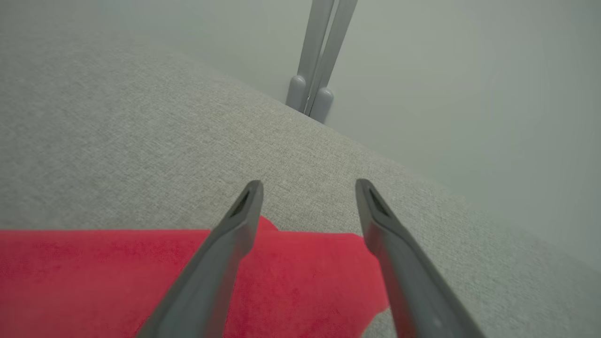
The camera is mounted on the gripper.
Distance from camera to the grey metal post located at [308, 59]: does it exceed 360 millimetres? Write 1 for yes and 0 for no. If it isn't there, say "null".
1
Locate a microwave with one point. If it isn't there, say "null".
null
